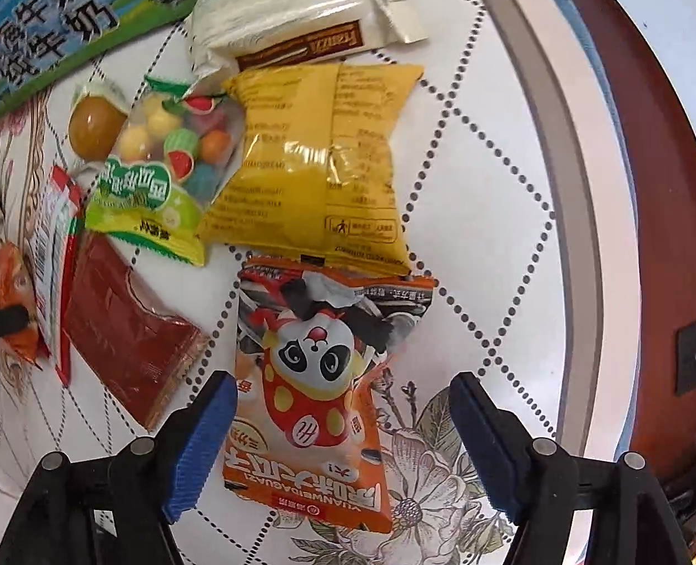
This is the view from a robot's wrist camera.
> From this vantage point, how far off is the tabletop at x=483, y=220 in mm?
123 mm
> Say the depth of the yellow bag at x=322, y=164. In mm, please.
110 mm
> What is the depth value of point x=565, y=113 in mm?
113 mm
